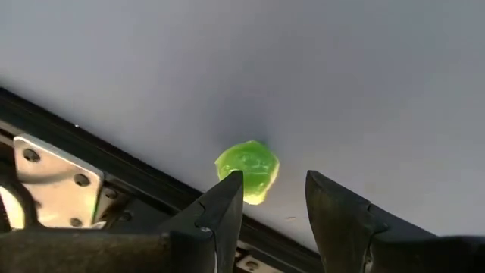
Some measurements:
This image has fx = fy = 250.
Input: How far up or down in the gripper frame must the TCP shift to be aligned with the green vegetable (cm)? Return JSON. Count up as positive.
Output: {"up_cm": 0.3}
Input: How far forward must the end effector still travel before its fingertips draw level with the green vegetable (cm)? Return JSON.
Output: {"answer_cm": 1.9}
